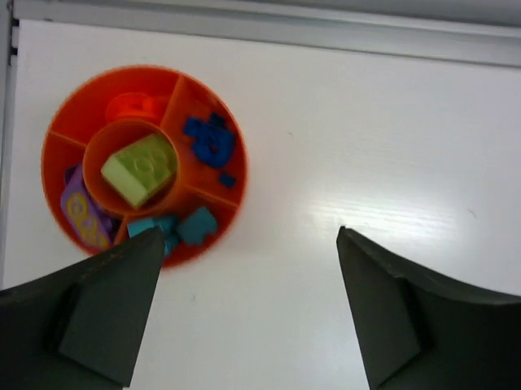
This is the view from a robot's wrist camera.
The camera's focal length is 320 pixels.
From fingertips to the bowl seen at <77, 122>, what's the distance?
177 mm
Is the metal rail seen at <326, 36> or the lime green brick seen at <140, 168> nearer my end effector?
the lime green brick
